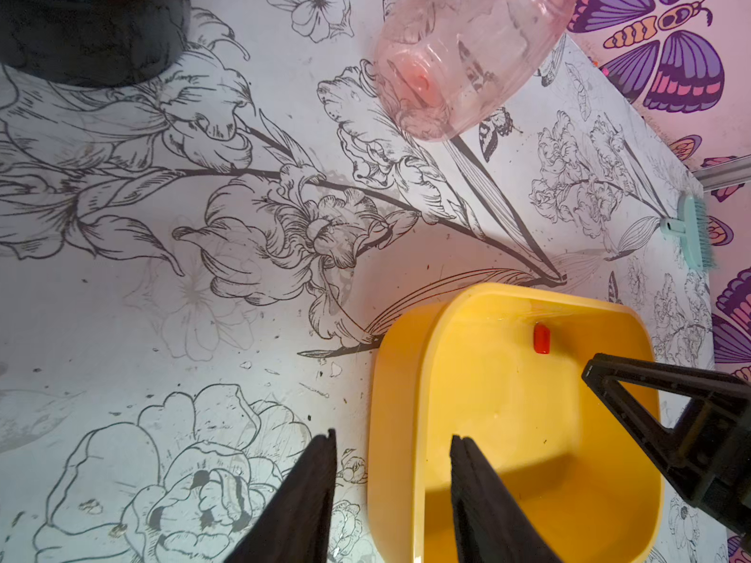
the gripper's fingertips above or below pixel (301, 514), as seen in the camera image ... above
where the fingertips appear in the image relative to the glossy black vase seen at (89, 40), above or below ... below
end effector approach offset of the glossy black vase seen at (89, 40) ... 7.9 cm
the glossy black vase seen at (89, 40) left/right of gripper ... left
